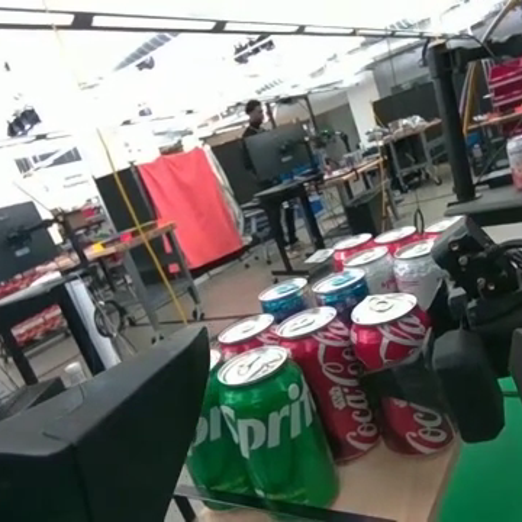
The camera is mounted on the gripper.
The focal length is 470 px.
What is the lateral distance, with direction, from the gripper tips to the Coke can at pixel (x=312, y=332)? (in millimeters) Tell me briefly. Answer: Best guess: 16 mm to the left.
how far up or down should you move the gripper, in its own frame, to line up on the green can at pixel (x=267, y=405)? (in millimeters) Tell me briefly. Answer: I'd say 145 mm down.
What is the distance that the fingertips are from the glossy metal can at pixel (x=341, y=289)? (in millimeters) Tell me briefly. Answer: About 312 mm from the glossy metal can at pixel (x=341, y=289).
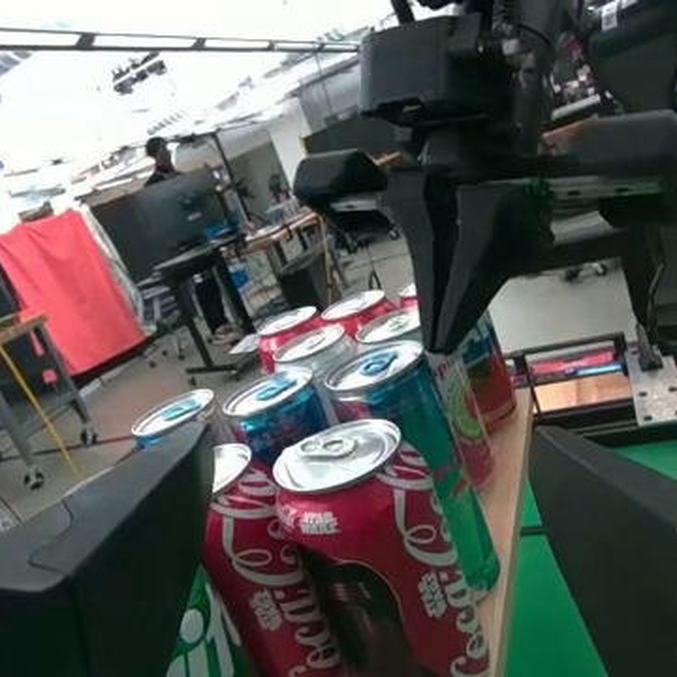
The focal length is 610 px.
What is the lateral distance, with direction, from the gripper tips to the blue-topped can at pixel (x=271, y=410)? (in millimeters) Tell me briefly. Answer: Best guess: 34 mm to the left.
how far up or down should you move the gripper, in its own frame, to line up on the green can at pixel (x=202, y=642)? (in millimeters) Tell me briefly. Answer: I'd say 116 mm down.
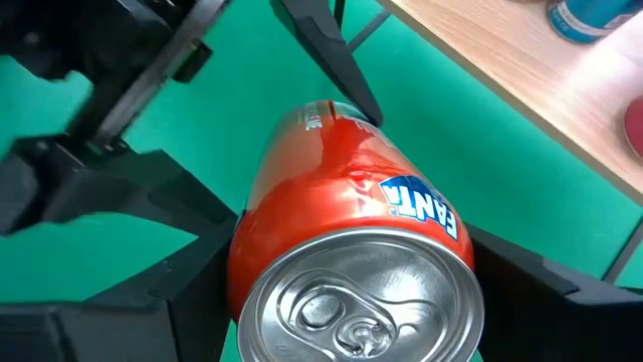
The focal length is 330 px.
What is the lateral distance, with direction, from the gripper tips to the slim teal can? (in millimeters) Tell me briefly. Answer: Best guess: 185 mm to the right.
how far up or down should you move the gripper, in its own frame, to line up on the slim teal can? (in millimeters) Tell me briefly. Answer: I'd say 81 mm up.
